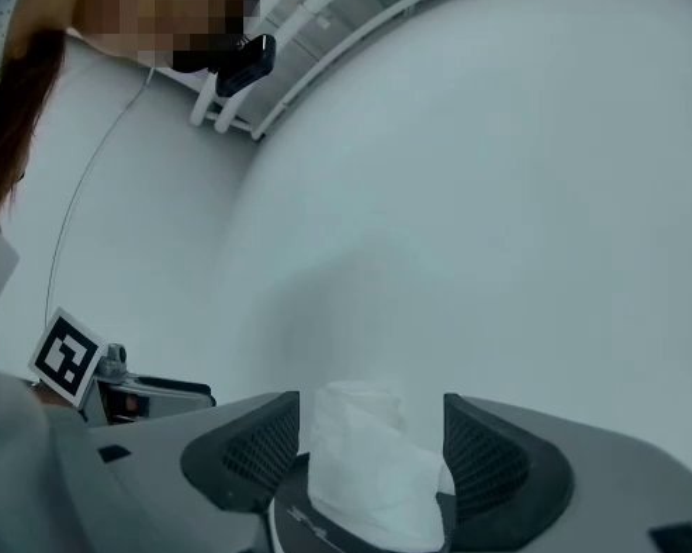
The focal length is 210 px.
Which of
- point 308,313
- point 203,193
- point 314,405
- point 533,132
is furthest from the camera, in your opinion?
point 203,193

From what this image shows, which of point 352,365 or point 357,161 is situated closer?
point 352,365

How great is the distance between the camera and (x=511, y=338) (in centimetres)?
13.5

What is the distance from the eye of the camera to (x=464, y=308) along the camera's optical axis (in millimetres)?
169

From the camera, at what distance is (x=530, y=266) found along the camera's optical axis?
5.43 inches

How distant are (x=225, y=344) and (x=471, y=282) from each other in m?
0.653

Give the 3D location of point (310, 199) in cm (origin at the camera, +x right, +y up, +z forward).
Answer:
(-7.9, 16.7, 44.9)

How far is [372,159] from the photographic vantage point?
337 millimetres

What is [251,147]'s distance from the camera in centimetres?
134.4

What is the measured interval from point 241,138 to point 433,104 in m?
1.509

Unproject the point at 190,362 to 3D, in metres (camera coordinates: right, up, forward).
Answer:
(-0.723, -0.380, 0.827)

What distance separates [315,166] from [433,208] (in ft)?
1.213

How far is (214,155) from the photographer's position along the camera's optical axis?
113.4cm

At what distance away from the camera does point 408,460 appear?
14.3 centimetres

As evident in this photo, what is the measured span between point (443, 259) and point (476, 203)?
69 millimetres

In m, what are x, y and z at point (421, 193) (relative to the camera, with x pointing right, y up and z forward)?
(0.090, 0.103, 0.243)

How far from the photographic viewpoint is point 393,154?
304 mm

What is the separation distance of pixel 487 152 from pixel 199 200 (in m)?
1.307

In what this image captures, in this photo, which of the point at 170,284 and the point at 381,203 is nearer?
the point at 381,203

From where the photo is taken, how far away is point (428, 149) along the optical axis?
25.6cm

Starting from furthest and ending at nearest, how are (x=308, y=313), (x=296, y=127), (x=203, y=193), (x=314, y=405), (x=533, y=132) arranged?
(x=203, y=193)
(x=296, y=127)
(x=308, y=313)
(x=314, y=405)
(x=533, y=132)

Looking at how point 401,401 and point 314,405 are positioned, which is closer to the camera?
point 401,401

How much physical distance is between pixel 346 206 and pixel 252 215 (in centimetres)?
54.6
